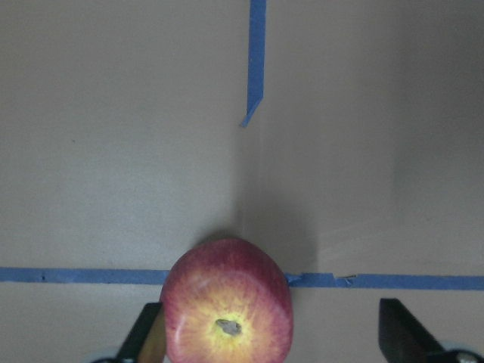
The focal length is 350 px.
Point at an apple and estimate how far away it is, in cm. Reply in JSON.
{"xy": [225, 295], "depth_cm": 16.7}
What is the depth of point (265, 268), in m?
0.186
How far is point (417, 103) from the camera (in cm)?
21.7
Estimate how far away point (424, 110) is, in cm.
21.8
